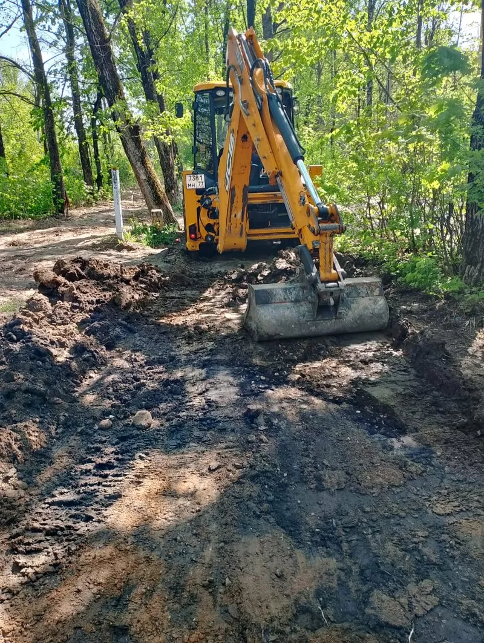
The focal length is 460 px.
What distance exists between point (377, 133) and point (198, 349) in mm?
4186

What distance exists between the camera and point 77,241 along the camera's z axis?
11641mm

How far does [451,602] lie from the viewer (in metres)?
2.07

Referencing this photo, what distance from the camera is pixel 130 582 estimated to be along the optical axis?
7.27 feet

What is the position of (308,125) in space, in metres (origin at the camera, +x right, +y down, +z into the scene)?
(2.67, -7.83, 18.33)

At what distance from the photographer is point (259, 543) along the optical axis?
2410mm

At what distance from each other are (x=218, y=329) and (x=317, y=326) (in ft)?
4.11

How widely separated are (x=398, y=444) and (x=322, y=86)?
1600 cm

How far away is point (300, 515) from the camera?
103 inches

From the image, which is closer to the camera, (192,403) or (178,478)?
(178,478)

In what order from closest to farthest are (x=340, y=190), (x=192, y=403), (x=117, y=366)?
(x=192, y=403)
(x=117, y=366)
(x=340, y=190)

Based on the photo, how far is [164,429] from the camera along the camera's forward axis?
3.53 metres

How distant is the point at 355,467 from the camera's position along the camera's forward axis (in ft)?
9.80

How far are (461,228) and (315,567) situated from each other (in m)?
4.94

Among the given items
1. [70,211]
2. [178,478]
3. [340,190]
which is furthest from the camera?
[70,211]

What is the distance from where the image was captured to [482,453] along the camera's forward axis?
10.1ft

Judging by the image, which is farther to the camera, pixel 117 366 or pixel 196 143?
pixel 196 143

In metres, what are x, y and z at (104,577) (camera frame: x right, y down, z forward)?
(-0.67, 1.26, 2.25)

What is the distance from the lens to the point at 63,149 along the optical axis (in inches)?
690

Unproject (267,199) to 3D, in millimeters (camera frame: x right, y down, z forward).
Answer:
(424, -2006, 7566)

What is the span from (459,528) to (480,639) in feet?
2.00

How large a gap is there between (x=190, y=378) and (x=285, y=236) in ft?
14.5

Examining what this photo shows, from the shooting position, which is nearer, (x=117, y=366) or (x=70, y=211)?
(x=117, y=366)
